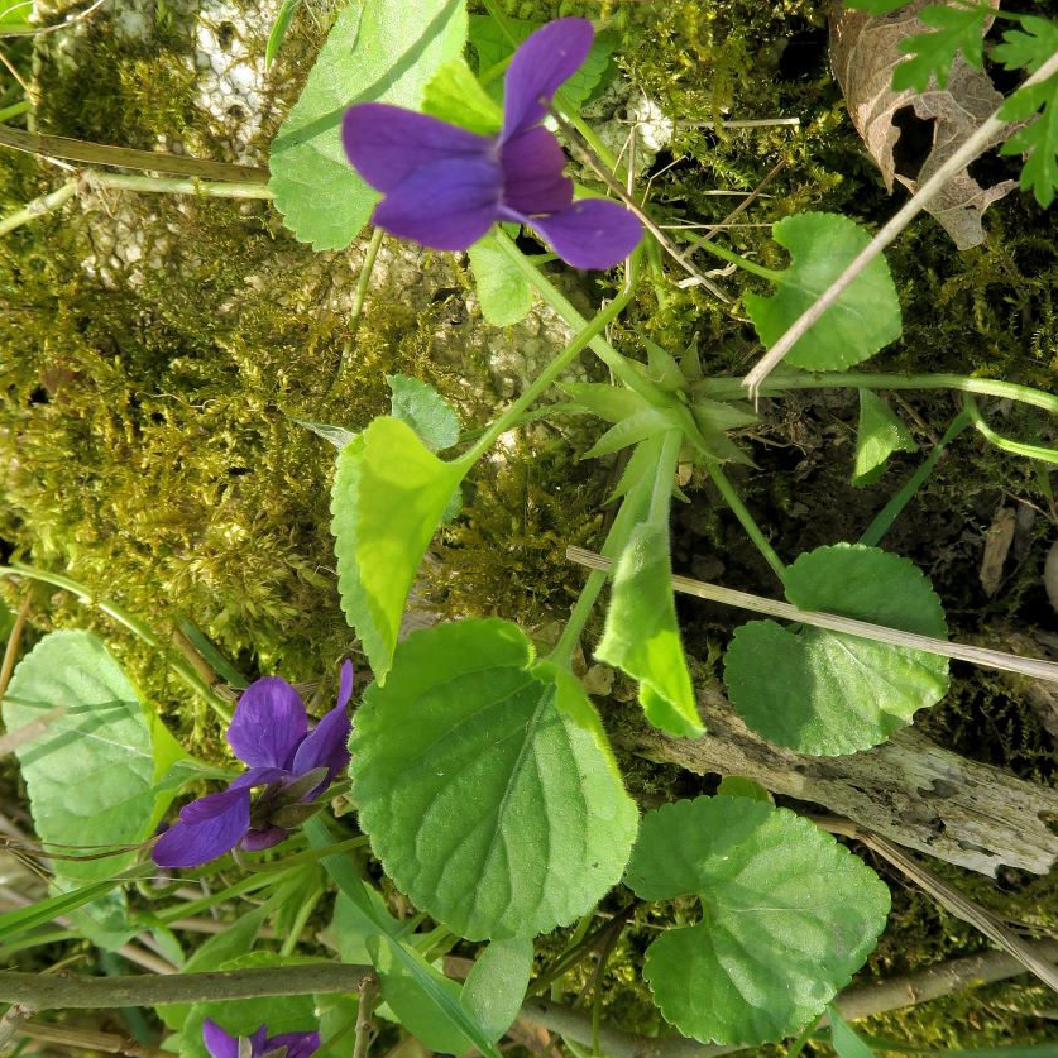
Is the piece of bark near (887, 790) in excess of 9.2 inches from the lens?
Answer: No.
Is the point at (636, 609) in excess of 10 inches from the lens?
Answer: No.
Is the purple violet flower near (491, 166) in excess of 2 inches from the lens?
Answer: Yes.
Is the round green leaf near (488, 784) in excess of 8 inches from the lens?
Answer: No.
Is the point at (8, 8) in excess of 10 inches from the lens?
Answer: No.
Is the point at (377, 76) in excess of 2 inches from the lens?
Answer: Yes.
